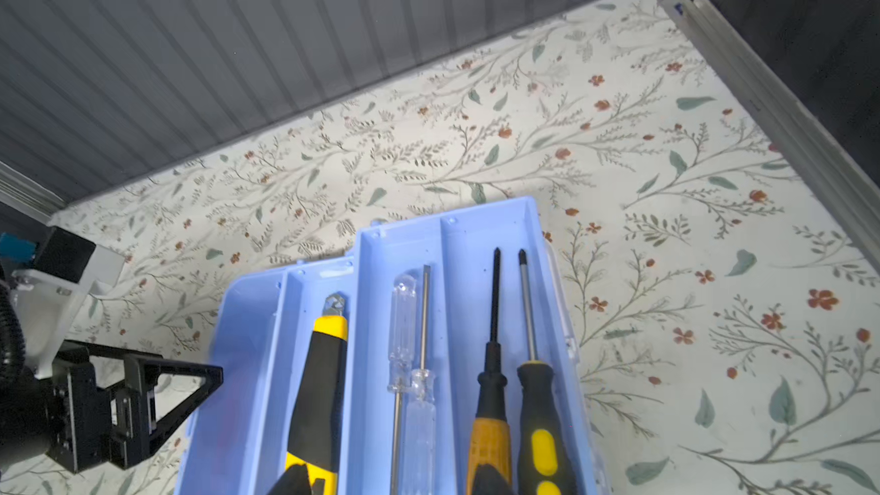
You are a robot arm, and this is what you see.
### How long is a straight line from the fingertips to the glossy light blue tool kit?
The separation between the fingertips and the glossy light blue tool kit measures 23.9 centimetres.

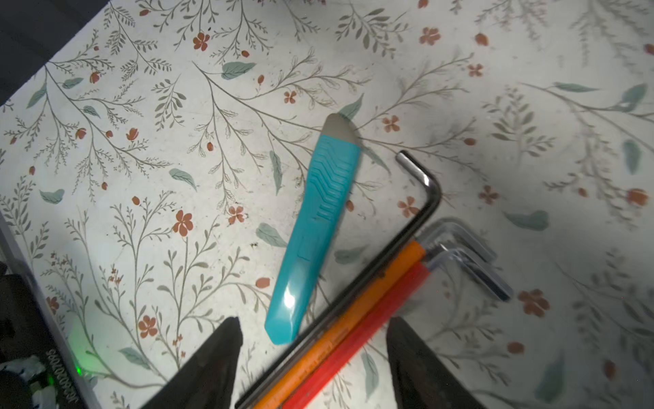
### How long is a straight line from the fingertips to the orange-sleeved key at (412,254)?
The separation between the fingertips and the orange-sleeved key at (412,254) measures 8.9 centimetres.

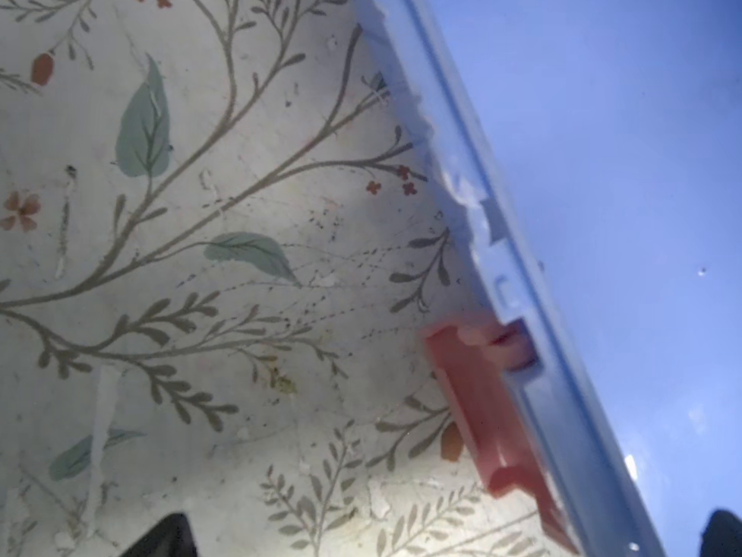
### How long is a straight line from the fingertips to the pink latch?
The separation between the fingertips and the pink latch measures 5.9 centimetres.

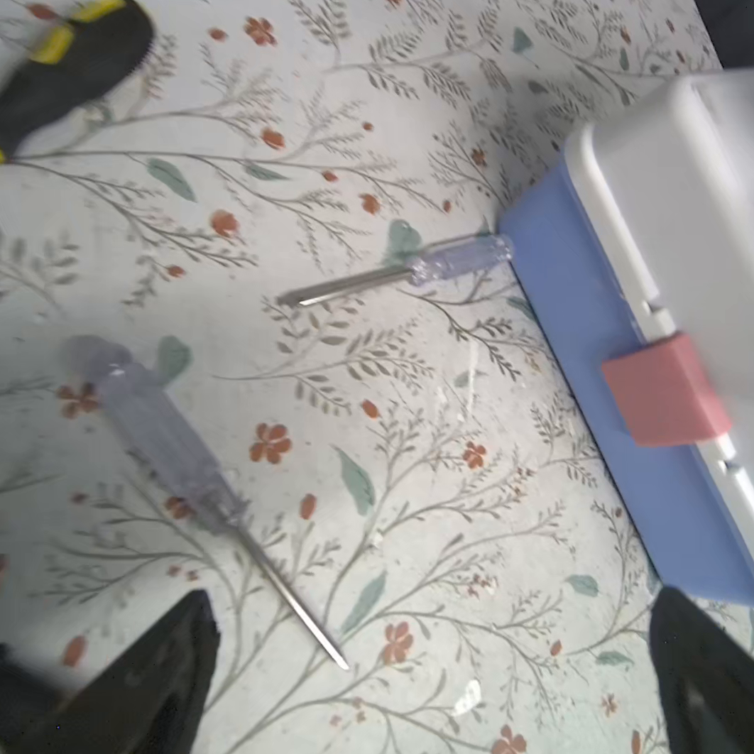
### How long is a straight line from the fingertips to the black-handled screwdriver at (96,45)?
The separation between the fingertips and the black-handled screwdriver at (96,45) measures 22.2 centimetres.

